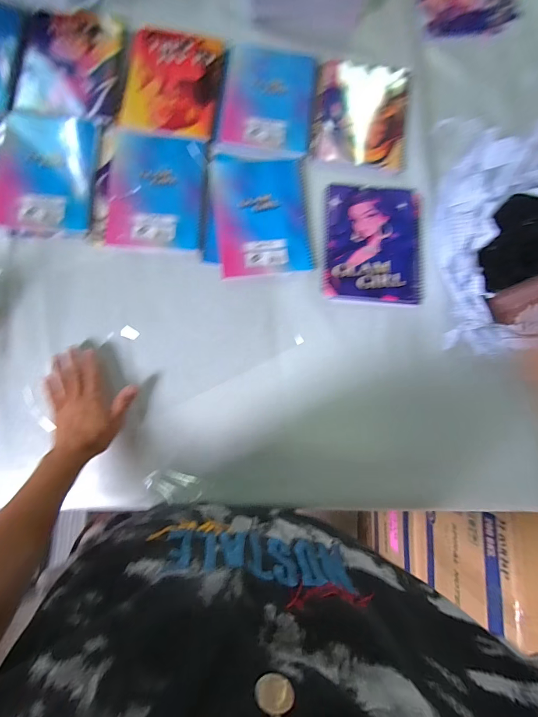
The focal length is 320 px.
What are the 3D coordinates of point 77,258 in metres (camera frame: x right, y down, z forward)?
(-0.299, -0.157, 0.499)

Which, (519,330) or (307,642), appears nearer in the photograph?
(307,642)

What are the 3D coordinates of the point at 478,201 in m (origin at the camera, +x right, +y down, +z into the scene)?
(0.302, -0.227, 0.460)

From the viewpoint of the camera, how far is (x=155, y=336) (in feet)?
1.609

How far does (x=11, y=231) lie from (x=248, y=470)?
0.510 m

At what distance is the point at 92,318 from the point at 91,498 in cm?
26.1

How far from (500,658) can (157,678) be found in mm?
200

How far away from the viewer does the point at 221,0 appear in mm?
561

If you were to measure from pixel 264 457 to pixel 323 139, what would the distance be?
544 millimetres

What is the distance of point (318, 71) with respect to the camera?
0.564 meters

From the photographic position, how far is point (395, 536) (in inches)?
35.42

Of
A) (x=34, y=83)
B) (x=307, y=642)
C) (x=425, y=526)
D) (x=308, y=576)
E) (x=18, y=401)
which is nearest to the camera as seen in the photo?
(x=307, y=642)

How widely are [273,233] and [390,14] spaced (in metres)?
0.491

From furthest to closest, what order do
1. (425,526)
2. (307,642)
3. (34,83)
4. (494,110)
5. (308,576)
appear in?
(425,526) → (494,110) → (34,83) → (308,576) → (307,642)

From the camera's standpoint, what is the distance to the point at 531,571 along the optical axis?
1.624 feet

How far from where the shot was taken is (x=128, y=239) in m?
0.505

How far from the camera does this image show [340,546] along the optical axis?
0.850ft

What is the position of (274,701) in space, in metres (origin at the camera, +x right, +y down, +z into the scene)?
(0.002, 0.152, 0.141)

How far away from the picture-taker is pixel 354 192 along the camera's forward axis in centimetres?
53.3

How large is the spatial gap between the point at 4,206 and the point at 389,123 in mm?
638

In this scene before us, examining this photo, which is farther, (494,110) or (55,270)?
(494,110)

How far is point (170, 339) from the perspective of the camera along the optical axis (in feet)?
1.608

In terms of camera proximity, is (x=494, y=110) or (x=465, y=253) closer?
(x=465, y=253)
